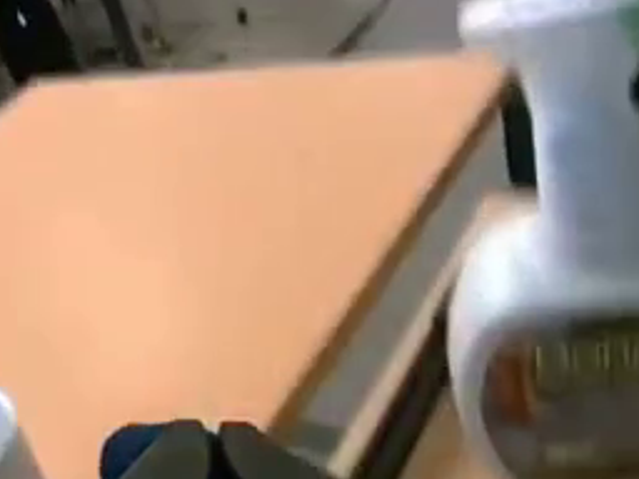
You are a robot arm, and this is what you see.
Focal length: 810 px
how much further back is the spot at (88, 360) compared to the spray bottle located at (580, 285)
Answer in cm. 25.3
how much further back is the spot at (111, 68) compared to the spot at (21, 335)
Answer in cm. 280.8
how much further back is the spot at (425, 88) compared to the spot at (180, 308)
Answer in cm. 21.0
